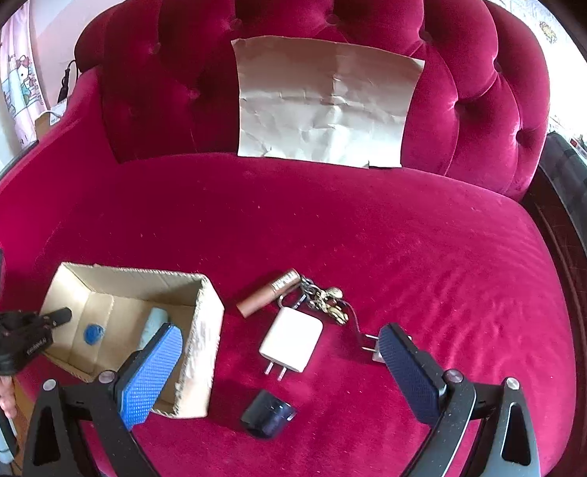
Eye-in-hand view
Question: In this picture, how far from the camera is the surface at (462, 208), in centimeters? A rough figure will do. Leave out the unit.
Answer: 34

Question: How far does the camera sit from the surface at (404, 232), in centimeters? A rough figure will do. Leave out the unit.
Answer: 30

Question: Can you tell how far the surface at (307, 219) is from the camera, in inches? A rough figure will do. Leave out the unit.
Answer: 13

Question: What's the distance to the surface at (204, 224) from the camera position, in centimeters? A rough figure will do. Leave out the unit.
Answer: 32

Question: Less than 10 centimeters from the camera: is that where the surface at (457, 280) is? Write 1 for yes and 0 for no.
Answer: 0

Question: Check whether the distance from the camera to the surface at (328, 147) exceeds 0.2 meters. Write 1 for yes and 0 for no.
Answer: 1

